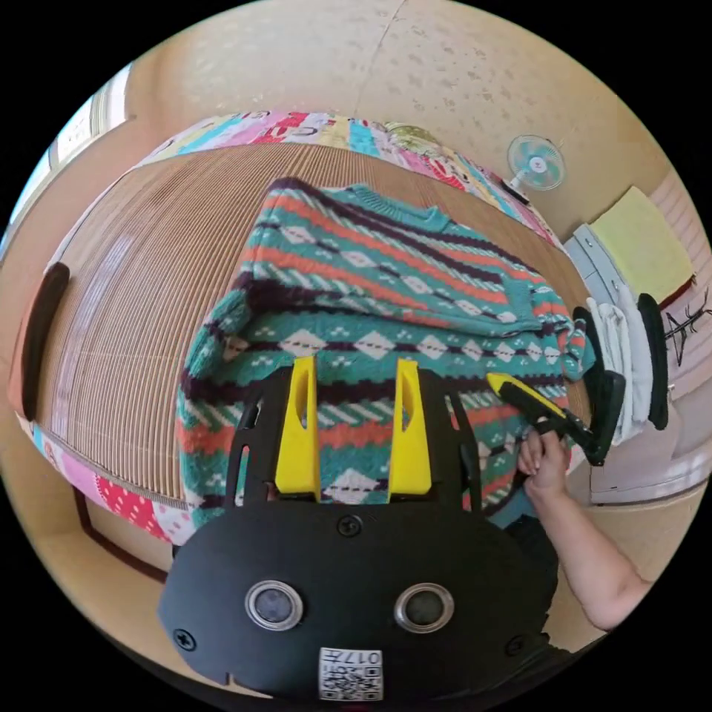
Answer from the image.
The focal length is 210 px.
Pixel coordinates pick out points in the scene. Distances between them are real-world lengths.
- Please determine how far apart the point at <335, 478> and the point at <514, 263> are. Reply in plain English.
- Approximately 61.9 cm.
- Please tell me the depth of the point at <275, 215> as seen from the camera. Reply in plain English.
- 22.8 cm or so.
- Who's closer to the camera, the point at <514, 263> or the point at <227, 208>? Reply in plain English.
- The point at <227, 208>, it seems.
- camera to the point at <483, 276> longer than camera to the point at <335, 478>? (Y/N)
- Y
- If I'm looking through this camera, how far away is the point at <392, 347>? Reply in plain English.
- 24.2 cm or so.
